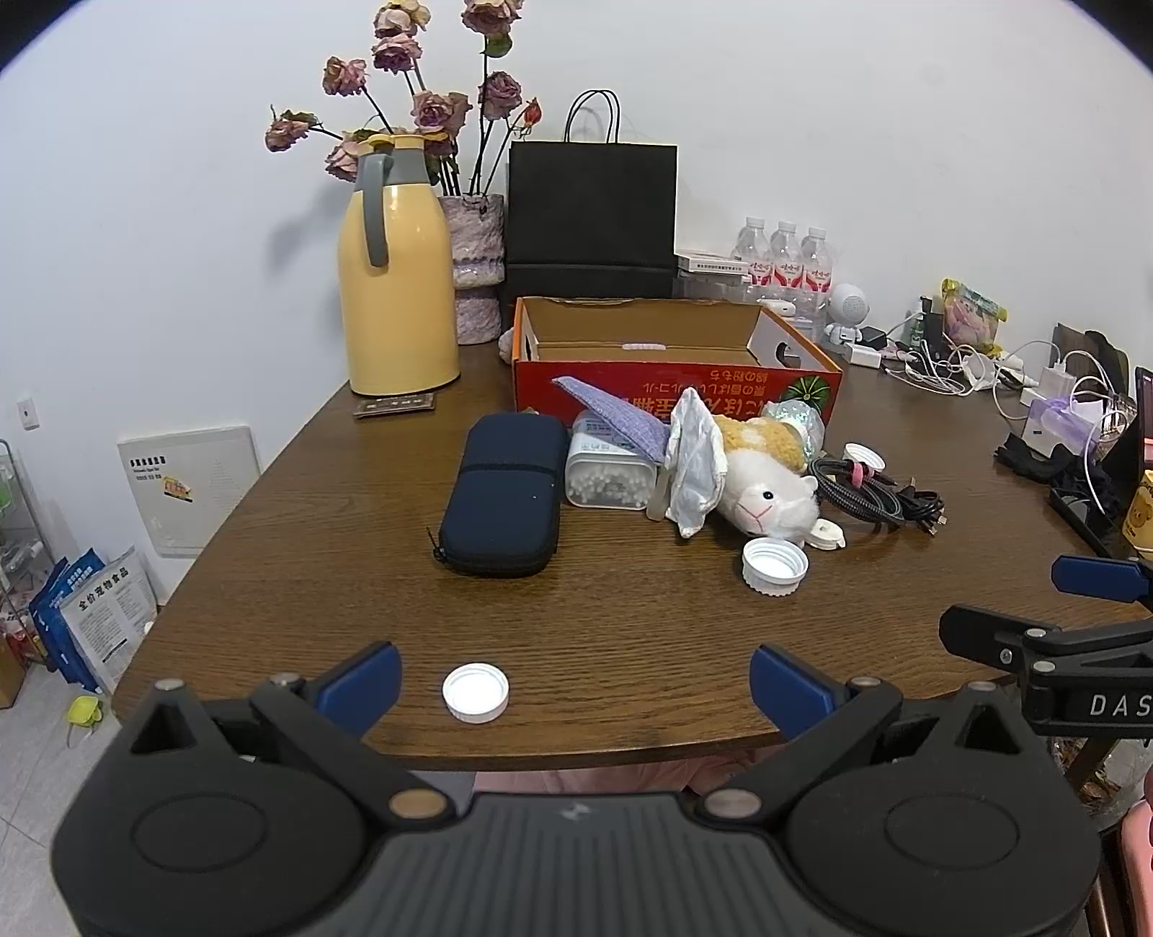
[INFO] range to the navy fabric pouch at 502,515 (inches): 13
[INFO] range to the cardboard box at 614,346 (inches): 27
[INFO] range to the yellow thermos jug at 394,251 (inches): 20
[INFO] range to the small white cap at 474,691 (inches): 9
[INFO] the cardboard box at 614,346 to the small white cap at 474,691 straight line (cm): 55
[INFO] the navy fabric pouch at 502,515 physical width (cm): 7
